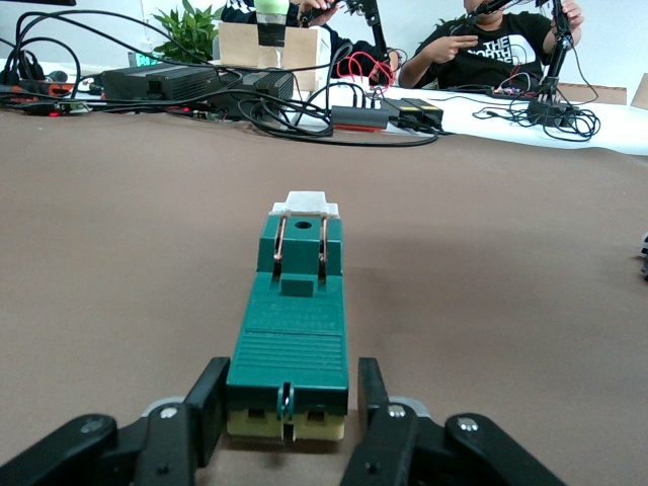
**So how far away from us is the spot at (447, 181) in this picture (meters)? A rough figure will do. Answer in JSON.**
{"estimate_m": 0.43}

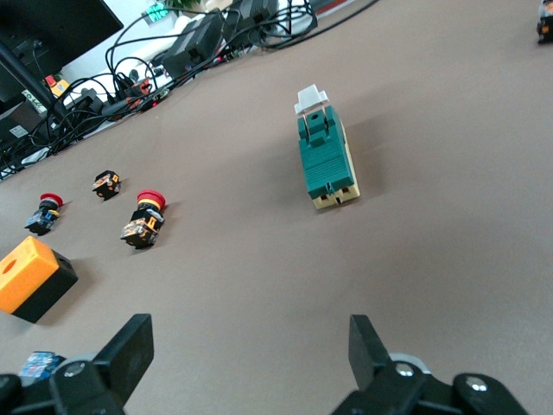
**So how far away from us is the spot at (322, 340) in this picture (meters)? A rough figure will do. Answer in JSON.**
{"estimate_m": 0.25}

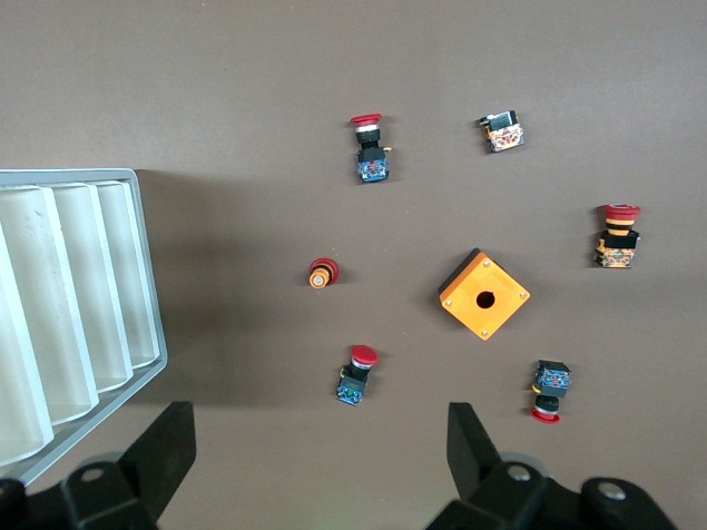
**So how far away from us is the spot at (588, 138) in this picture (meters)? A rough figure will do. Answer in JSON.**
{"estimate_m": 0.51}

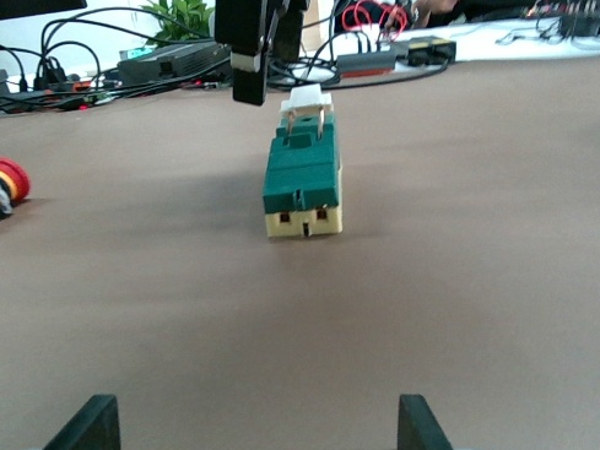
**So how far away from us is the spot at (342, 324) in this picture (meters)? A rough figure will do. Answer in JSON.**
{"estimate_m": 0.21}

